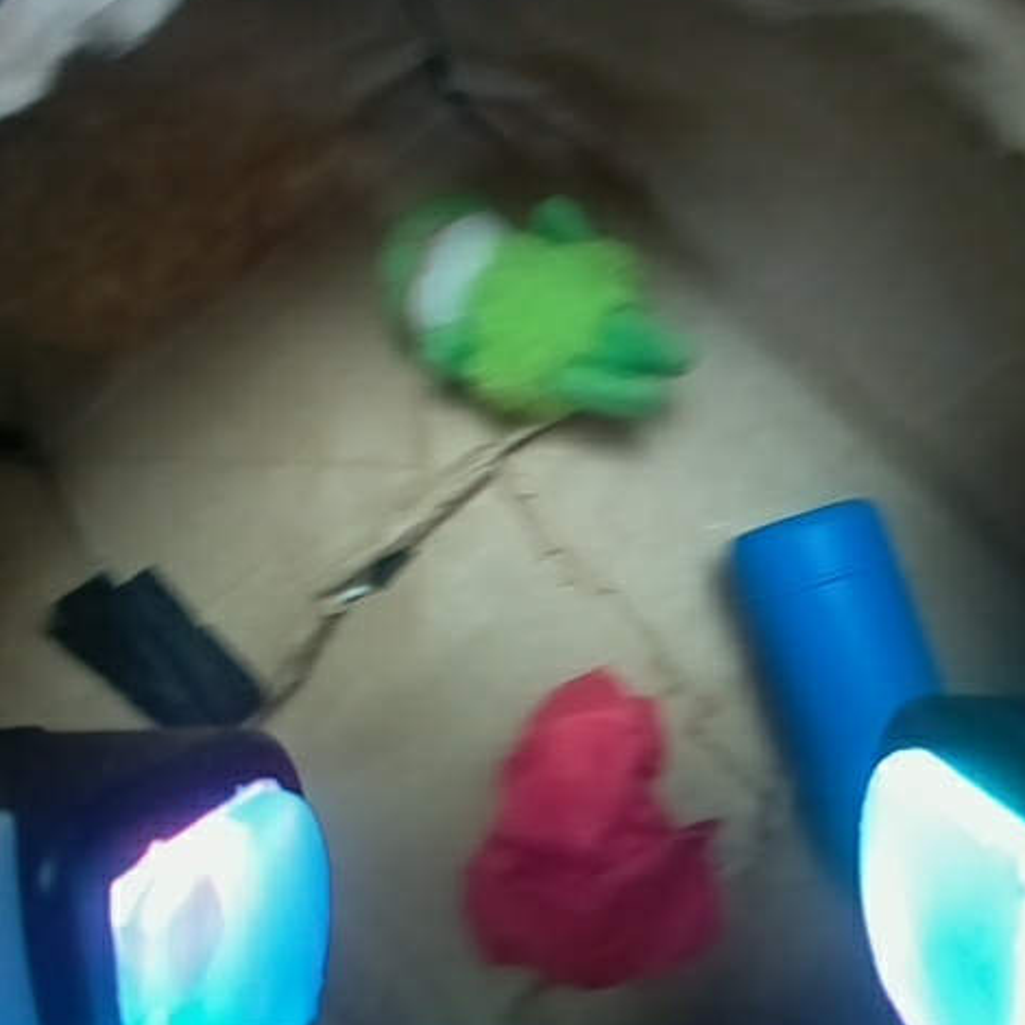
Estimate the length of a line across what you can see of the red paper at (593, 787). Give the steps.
Physical span ~ 5.9 cm
Edge pixels: (593, 672), (593, 989)
Span in the image = 989 - 672 = 317 px
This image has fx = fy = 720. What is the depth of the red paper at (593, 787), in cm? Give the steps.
Depth = focal length * physical span / span in the image = 720 * 5.9 / 317 = 13.4 cm
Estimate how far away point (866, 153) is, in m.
0.139
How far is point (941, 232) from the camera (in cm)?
14.0
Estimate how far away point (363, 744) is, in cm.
17.1
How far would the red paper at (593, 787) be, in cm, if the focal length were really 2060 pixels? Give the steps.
Depth = focal length * physical span / span in the image = 2060 * 5.9 / 317 = 38.3 cm
